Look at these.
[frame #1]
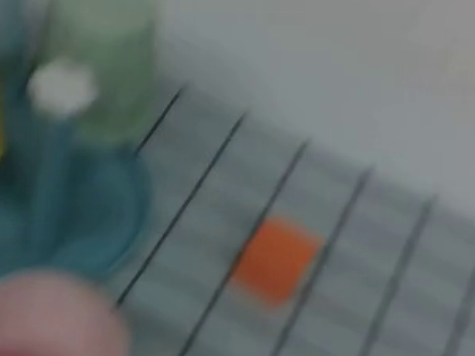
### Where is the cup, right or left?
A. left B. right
A

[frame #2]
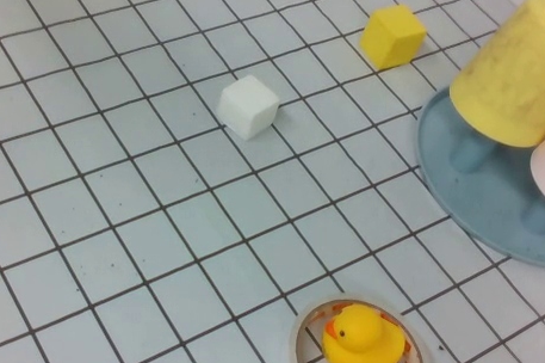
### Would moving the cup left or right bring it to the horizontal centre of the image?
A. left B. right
A

